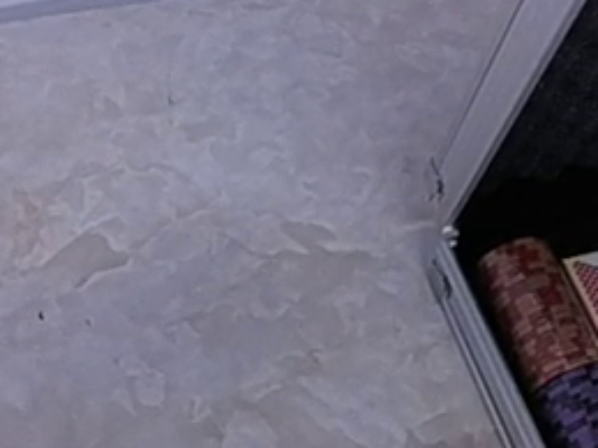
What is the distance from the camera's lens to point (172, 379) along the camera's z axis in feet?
1.19

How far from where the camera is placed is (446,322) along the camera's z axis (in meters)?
0.39

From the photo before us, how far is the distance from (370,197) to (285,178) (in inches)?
1.83

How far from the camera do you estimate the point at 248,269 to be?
398 millimetres

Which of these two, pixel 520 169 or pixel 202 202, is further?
pixel 202 202

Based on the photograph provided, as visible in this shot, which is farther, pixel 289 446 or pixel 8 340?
pixel 8 340

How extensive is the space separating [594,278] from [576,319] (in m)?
0.04

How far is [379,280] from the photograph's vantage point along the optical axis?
398mm

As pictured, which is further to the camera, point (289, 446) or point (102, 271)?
point (102, 271)

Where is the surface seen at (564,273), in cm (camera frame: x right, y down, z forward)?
(12.7, 2.4, 37.8)

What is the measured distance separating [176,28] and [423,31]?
158 mm

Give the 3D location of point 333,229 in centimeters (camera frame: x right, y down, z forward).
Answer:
(1.8, 0.3, 41.6)

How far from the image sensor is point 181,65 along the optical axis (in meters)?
0.48

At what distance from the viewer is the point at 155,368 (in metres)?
0.36

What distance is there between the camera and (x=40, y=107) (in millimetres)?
456

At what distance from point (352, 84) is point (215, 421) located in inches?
8.78

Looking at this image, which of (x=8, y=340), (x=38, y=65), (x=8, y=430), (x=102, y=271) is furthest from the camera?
(x=38, y=65)

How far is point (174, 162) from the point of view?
437 millimetres

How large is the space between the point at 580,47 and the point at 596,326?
139mm

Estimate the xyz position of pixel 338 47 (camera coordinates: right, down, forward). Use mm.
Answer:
(23, -109, 499)

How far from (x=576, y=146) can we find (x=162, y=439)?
0.750ft

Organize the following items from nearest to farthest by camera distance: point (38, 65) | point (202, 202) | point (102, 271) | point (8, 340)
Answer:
1. point (8, 340)
2. point (102, 271)
3. point (202, 202)
4. point (38, 65)

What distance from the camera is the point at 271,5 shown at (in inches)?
20.52
